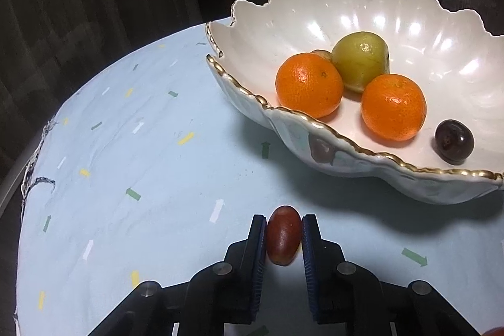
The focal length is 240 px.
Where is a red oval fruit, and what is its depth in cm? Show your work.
Location: (285, 222)
Edges: (284, 205), (284, 265)
Apparent size = 265 - 205 = 60 px
Actual size ≈ 3.1 cm
Depth = focal length × actual size / apparent size = 240 × 3.1 / 60 = 12.4 cm
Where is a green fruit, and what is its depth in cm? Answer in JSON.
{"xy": [361, 56], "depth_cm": 15.1}
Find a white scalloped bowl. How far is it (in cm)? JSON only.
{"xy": [472, 77], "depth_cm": 18.1}
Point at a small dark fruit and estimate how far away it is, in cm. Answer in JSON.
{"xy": [454, 139], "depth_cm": 12.4}
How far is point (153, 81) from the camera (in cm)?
23.4
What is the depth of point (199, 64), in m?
0.246
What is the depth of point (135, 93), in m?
0.222
